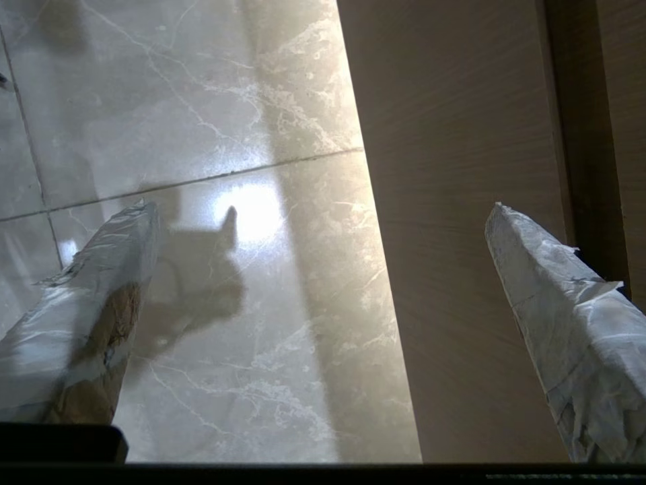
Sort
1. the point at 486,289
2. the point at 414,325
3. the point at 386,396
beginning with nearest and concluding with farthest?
the point at 486,289
the point at 414,325
the point at 386,396

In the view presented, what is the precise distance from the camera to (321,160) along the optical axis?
24.92 inches

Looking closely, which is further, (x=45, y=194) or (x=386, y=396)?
(x=386, y=396)

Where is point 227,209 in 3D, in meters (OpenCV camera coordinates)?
(-0.133, -0.046, 0.601)

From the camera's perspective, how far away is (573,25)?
7.49 inches

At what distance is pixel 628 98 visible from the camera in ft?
0.578

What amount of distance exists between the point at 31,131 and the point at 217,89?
0.799ft

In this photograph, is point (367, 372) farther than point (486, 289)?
Yes

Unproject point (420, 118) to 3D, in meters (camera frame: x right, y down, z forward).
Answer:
(0.071, -0.091, 0.325)

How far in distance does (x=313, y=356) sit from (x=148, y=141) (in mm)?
383

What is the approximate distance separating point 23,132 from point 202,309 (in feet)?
1.064

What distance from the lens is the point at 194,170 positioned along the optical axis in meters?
0.586

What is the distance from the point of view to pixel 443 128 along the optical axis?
30.1cm

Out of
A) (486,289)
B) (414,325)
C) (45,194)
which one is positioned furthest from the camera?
(45,194)

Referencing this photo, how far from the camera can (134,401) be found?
582 millimetres

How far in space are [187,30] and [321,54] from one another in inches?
7.36

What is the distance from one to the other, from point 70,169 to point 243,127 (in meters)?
0.234

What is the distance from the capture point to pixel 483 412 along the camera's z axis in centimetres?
34.7

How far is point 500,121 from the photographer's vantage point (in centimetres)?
24.5

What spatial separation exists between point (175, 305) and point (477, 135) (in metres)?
0.462

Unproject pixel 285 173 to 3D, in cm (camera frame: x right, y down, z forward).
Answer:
(-5.4, -9.8, 62.0)

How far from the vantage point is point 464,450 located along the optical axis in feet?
1.275

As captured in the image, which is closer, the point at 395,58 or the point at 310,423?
the point at 395,58
